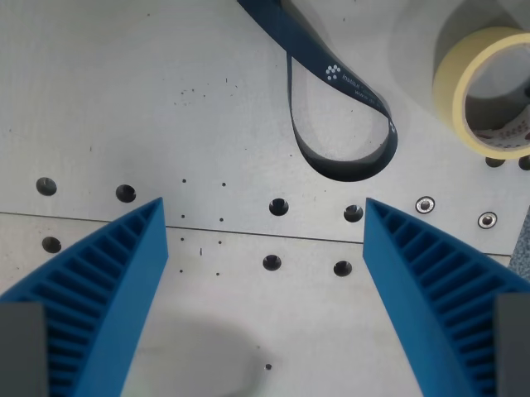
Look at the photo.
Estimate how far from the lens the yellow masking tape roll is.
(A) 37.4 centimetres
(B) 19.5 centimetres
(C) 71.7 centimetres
A
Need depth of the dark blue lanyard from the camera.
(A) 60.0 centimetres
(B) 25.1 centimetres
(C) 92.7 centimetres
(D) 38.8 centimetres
D
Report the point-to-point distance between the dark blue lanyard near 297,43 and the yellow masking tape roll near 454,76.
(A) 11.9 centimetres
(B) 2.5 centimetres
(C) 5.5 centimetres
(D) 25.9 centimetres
A
